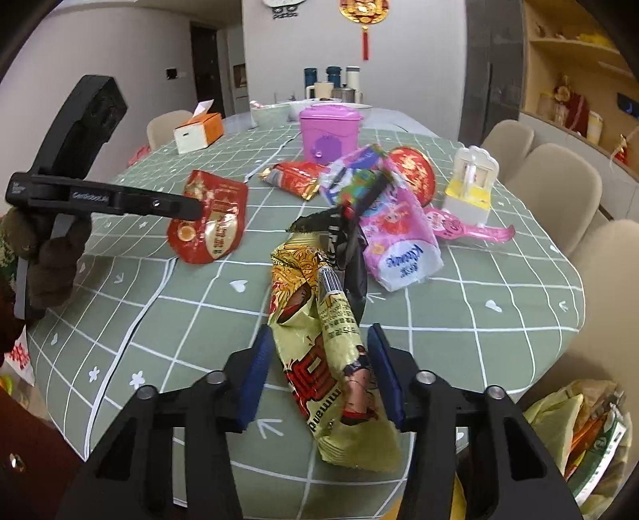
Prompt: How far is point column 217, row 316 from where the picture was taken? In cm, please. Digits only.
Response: 16.0

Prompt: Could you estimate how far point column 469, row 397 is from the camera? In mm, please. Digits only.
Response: 66

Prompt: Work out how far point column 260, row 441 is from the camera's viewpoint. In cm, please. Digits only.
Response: 10.2

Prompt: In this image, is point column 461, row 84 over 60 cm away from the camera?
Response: yes

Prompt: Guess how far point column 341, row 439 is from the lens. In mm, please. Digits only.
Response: 87

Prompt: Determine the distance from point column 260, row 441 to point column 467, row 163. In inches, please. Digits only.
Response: 12.8

